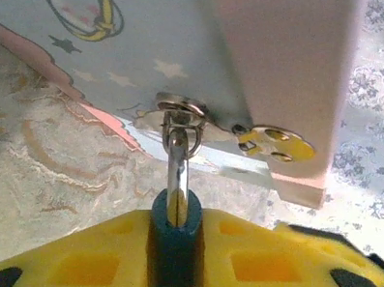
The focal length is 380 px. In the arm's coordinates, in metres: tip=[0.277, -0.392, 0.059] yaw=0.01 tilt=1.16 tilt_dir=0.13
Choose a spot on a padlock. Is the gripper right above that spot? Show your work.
Padlock: pixel (175, 235)
Spot straight below the gripper: (39, 190)
Error right in the picture: about -0.015 m (as if seen from straight overhead; perspective puts the point's pixel right of the landing spot)
Error up in the picture: about 0.012 m (as if seen from straight overhead; perspective puts the point's pixel below the landing spot)
Picture right, in the arm's axes = (cos(yaw), sin(yaw)) = (cos(0.01), sin(0.01)) = (1.000, 0.010)
Picture up, in the arm's axes = (-sin(yaw), cos(yaw)) = (-0.010, 1.000)
Move = error right * picture right + error up * picture up = -0.015 * (1.000, 0.010) + 0.012 * (-0.010, 1.000) = (-0.015, 0.012) m
Target = tip + move = (0.277, -0.392) + (-0.015, 0.012) = (0.262, -0.380) m
Distance to move = sqrt((-0.015)^2 + 0.012^2) = 0.019 m
Lined up (within 0.02 m)? 0.019 < 0.02, so yes
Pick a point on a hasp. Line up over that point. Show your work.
Hasp: pixel (185, 111)
Spot straight below the gripper: (39, 190)
Error right in the picture: about -0.005 m (as if seen from straight overhead; perspective puts the point's pixel right of the landing spot)
Error up in the picture: about 0.034 m
Picture right, in the arm's axes = (cos(yaw), sin(yaw)) = (cos(0.01), sin(0.01)) = (1.000, 0.010)
Picture up, in the arm's axes = (-sin(yaw), cos(yaw)) = (-0.010, 1.000)
Move = error right * picture right + error up * picture up = -0.005 * (1.000, 0.010) + 0.034 * (-0.010, 1.000) = (-0.005, 0.034) m
Target = tip + move = (0.277, -0.392) + (-0.005, 0.034) = (0.272, -0.358) m
Distance to move = sqrt((-0.005)^2 + 0.034^2) = 0.034 m
Lined up to begin with (within 0.02 m)? 0.034 >= 0.02, so no
